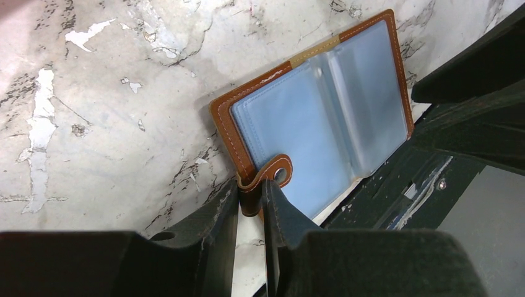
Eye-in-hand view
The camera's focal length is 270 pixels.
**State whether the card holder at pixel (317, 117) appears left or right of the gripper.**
Right

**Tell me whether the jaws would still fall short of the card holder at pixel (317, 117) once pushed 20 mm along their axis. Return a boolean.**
True

